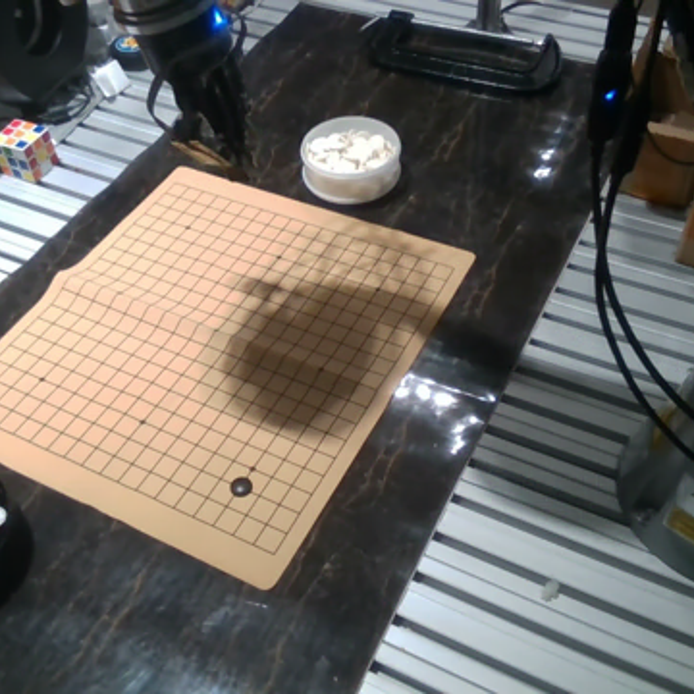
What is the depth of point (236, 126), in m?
0.814
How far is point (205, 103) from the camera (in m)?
0.758
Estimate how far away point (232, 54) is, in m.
0.810
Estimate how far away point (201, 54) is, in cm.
71.9
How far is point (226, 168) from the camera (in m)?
0.822
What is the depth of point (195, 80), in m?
0.741
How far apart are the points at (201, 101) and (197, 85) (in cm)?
1.3
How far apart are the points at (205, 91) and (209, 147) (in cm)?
4.7
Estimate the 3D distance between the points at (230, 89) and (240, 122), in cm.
3.7
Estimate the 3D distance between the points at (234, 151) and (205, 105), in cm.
6.1
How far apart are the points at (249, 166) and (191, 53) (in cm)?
15.2
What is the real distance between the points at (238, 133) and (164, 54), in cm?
12.3
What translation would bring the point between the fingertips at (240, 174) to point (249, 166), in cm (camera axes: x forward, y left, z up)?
-0.1, -0.9, 0.7
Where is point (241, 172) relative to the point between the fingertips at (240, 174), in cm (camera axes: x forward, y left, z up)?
-1.9, -0.4, -0.2
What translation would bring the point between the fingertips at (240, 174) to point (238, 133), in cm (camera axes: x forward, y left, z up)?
-2.6, -0.2, 3.2
